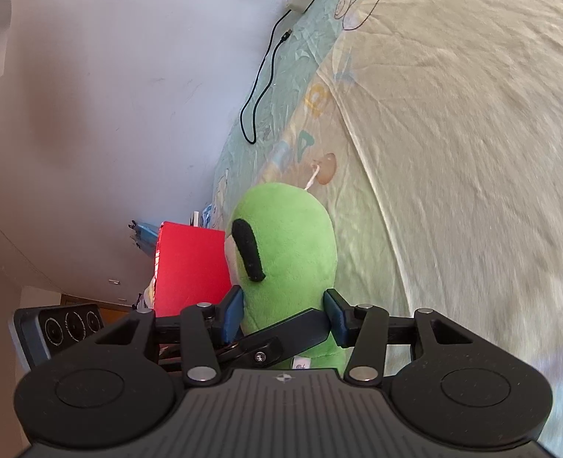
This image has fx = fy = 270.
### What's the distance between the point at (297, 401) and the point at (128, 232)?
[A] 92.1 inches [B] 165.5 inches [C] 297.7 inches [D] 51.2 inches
[D] 51.2 inches

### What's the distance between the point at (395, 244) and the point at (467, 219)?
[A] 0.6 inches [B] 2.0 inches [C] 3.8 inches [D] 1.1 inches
[B] 2.0 inches

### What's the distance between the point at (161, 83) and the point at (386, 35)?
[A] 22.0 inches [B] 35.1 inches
[A] 22.0 inches

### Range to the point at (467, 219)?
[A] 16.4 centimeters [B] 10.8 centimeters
[B] 10.8 centimeters

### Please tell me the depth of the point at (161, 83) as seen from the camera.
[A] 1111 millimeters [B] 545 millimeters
[B] 545 millimeters

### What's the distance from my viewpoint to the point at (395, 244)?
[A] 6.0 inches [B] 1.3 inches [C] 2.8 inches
[A] 6.0 inches

